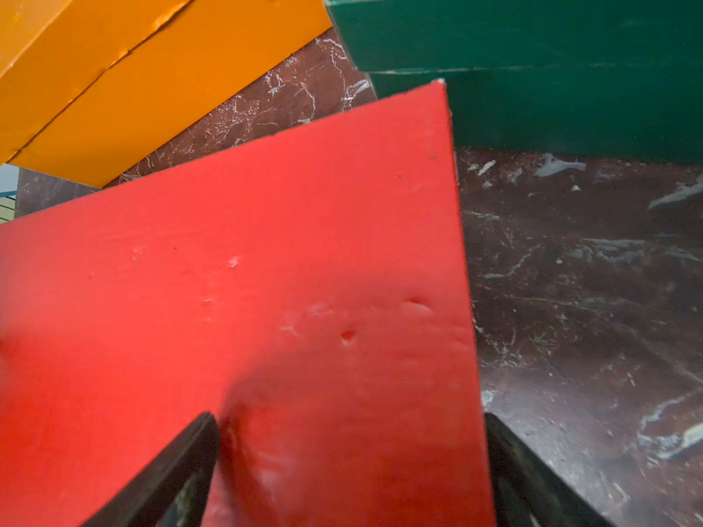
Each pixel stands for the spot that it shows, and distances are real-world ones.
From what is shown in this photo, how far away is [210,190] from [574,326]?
20.5cm

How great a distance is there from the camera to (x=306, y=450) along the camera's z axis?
89 mm

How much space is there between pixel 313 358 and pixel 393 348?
2.6cm

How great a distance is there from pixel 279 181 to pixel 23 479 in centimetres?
19.0

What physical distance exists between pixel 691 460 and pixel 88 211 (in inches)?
13.11

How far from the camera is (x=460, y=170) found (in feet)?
0.671

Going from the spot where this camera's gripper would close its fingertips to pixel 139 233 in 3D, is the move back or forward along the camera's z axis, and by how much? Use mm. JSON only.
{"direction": "forward", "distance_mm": 38}

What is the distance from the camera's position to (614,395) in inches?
6.59

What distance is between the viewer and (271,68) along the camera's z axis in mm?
266

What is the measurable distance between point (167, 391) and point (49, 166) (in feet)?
1.053

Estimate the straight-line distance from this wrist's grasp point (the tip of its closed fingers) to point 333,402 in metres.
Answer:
0.014

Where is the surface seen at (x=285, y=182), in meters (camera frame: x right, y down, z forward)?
(-0.024, -0.027, 0.105)

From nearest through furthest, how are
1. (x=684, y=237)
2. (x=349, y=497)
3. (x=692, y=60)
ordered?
(x=349, y=497)
(x=692, y=60)
(x=684, y=237)

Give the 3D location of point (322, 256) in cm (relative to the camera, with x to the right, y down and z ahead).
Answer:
(-1.0, -0.2, 9.6)

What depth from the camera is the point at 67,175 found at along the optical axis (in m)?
0.305

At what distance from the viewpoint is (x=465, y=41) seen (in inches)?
4.83

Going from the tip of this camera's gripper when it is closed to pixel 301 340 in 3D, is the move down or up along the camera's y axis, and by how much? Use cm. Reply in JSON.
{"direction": "up", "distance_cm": 2.6}

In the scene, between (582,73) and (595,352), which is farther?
(595,352)

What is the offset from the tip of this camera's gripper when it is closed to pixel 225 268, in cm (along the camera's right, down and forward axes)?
(-4.6, -4.8, 1.5)

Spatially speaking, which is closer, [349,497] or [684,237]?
[349,497]

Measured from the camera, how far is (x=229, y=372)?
4.07 inches

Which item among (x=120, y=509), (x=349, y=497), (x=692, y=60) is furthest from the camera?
(x=692, y=60)

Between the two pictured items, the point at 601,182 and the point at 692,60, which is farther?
the point at 601,182

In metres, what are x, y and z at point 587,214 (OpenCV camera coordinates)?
(0.139, -0.027, 0.178)

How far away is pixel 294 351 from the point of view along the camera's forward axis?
9.5 centimetres

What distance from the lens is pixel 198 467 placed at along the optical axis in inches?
3.28

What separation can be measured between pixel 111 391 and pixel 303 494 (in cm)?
10.0
